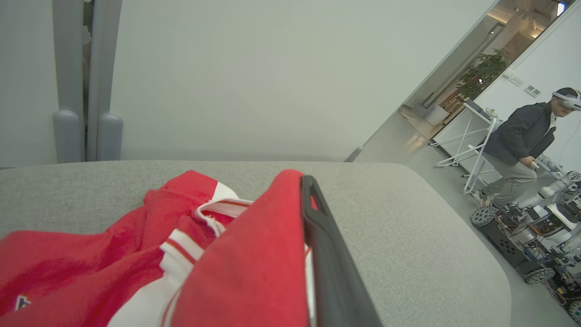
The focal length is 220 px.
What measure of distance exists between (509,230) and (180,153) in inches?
89.89

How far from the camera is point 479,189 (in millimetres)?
2081

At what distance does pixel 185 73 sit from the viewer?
454mm

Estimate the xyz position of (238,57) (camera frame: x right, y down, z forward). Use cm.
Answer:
(-11.3, -26.5, 47.7)

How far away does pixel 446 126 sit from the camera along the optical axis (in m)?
2.678

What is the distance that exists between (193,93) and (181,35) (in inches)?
4.54

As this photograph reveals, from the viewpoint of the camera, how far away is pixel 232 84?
517 mm

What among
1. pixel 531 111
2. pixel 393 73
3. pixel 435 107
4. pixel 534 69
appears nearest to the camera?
pixel 393 73

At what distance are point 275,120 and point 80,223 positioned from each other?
0.537 metres

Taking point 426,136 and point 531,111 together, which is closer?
point 531,111

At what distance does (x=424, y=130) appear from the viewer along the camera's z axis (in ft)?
9.912

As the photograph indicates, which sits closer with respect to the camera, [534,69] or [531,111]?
[531,111]

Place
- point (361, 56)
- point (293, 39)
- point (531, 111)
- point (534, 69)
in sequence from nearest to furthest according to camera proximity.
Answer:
point (293, 39), point (361, 56), point (531, 111), point (534, 69)

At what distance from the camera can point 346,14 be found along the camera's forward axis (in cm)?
51.1

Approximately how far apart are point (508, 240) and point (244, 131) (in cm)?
215.2

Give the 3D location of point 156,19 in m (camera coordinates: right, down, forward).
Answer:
(-0.226, -0.275, 0.369)

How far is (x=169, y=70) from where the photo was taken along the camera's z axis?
436 millimetres

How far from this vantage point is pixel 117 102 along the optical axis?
42.8 cm

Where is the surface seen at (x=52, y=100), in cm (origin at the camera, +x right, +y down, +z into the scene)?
(-42.1, -14.4, 37.6)

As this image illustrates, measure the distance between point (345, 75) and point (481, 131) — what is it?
254.3 cm

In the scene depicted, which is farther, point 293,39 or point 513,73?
point 513,73

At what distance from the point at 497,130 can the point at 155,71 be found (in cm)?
242.9

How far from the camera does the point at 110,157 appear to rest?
468mm
